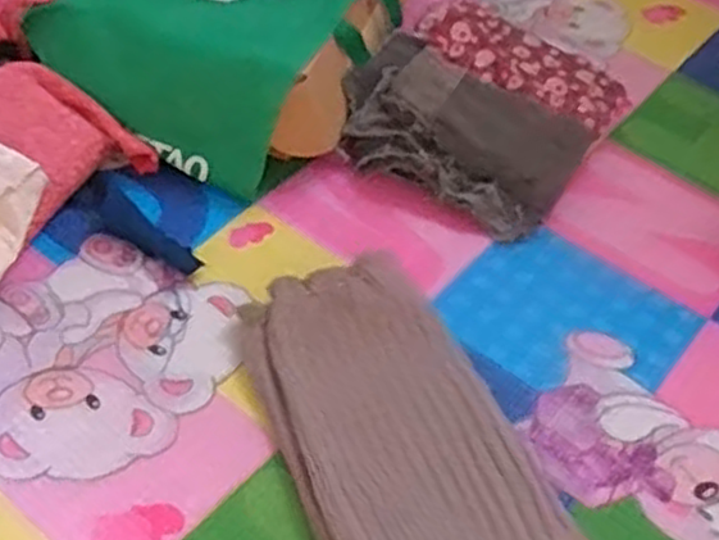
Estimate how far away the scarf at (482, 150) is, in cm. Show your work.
Opposite edges: (347, 81), (561, 194)
Real size: about 24.7 cm
Apparent size = sqrt((561 - 347)^2 + (194 - 81)^2) = 242 px
Focal length: about 890 px
Depth = focal length * real size / apparent size = 890 * 24.7 / 242 = 90.8 cm
